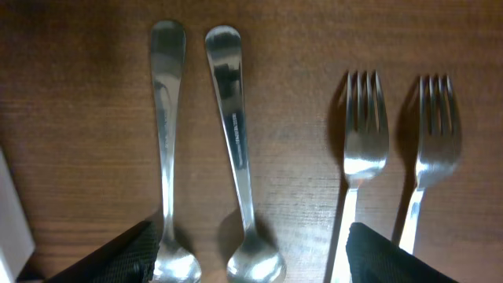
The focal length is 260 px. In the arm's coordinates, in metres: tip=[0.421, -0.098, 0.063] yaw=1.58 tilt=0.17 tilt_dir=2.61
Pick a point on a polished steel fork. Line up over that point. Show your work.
Polished steel fork: pixel (438, 149)
Spot straight below the gripper: (240, 163)
Gap right in the picture ≈ 0.119 m
Gap up in the picture ≈ 0.012 m
Picture right, in the arm's axes = (cos(yaw), sin(yaw)) = (cos(1.58), sin(1.58)) = (-0.009, 1.000)
Picture up, in the arm's axes = (-sin(yaw), cos(yaw)) = (-1.000, -0.009)
Move = gap right · picture right + gap up · picture up = 0.119 · (-0.009, 1.000) + 0.012 · (-1.000, -0.009) = (-0.013, 0.119) m
Target = tip + move = (0.421, -0.098) + (-0.013, 0.119) = (0.408, 0.021) m
Distance to move = √((-0.013)² + 0.119²) = 0.120 m
Lined up before the move (within 0.02 m)? 0.120 ≥ 0.02, so no
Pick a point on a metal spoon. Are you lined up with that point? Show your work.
Metal spoon: pixel (255, 266)
Spot straight below the gripper: (240, 163)
Gap right in the picture ≈ 0.011 m
Gap up in the picture ≈ -0.078 m
Picture right, in the arm's axes = (cos(yaw), sin(yaw)) = (cos(1.58), sin(1.58)) = (-0.009, 1.000)
Picture up, in the arm's axes = (-sin(yaw), cos(yaw)) = (-1.000, -0.009)
Move = gap right · picture right + gap up · picture up = 0.011 · (-0.009, 1.000) + (-0.078) · (-1.000, -0.009) = (0.078, 0.012) m
Target = tip + move = (0.421, -0.098) + (0.078, 0.012) = (0.499, -0.086) m
Distance to move = √(0.078² + 0.012²) = 0.079 m
Lined up (within 0.02 m)? 0.079 ≥ 0.02, so no
